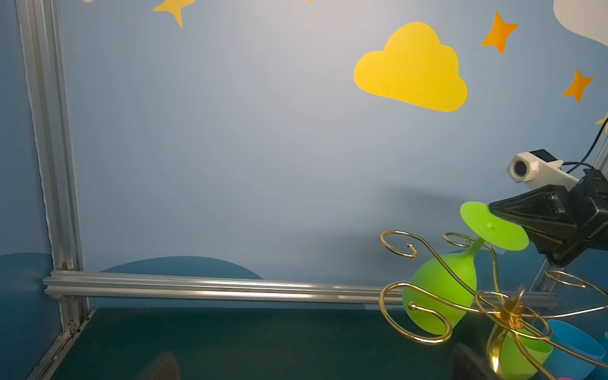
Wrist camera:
| depth to the surface at [196, 246] | 557 millimetres |
| camera proximity the surface at [520, 63] vs the surface at [246, 376] | the surface at [246, 376] |
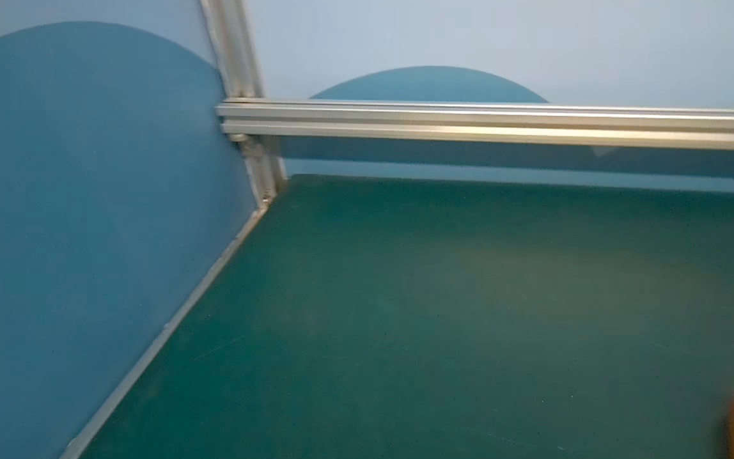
| depth to the surface at [577, 280] | 360 millimetres |
| camera proximity the surface at [232, 65] vs the surface at [616, 261] | the surface at [616, 261] |
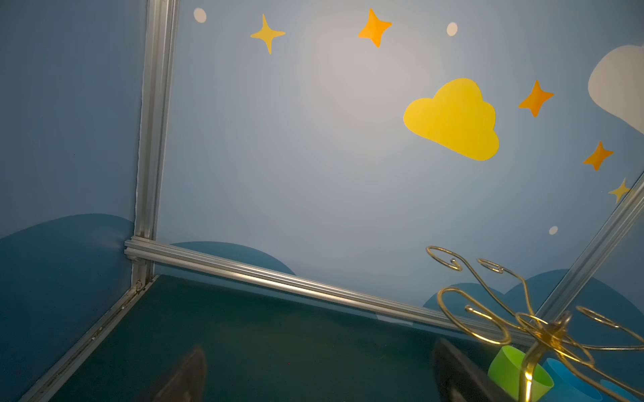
| depth to the surface at [542, 147] | 542 millimetres |
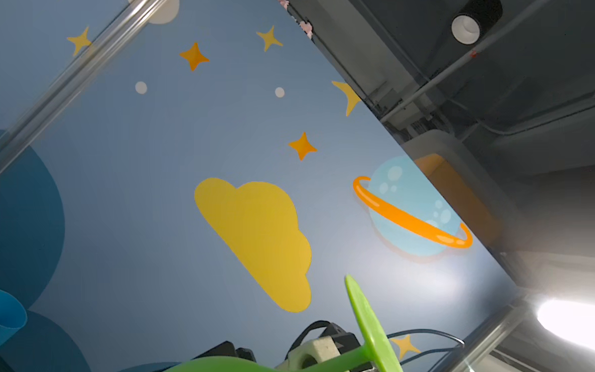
| depth to the surface at [308, 129] | 787 millimetres |
